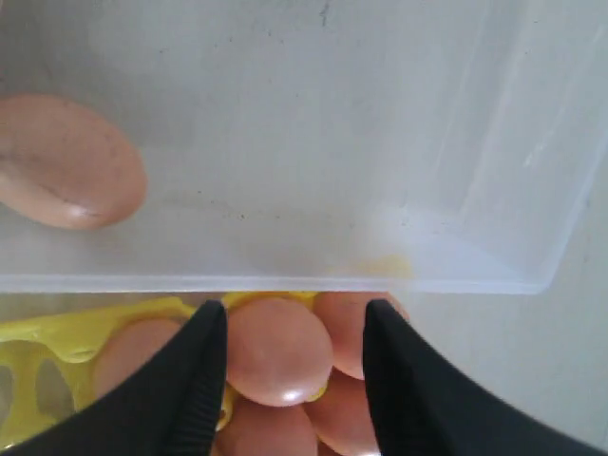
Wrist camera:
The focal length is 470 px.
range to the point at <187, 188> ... 0.209 m.
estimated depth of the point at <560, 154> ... 0.318 m.
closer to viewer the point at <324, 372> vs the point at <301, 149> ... The point at <324, 372>.
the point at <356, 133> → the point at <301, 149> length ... 0.032 m.
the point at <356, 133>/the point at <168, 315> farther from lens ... The point at <356, 133>.
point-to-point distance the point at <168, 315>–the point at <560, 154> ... 0.272 m.
